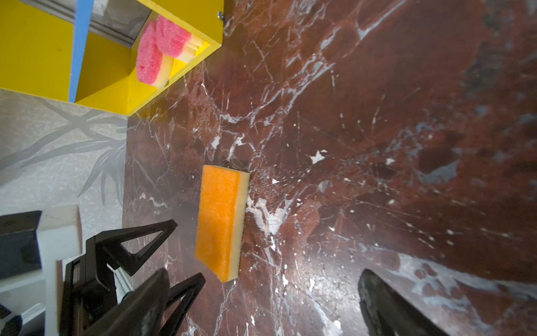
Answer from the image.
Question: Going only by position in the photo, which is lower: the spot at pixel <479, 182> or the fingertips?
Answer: the fingertips

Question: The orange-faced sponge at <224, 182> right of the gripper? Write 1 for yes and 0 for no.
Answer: 0

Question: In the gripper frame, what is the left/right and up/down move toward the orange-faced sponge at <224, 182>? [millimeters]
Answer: left: 40, then down: 22

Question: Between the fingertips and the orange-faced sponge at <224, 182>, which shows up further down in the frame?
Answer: the fingertips

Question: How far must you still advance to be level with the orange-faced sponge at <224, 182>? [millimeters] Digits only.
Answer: 125

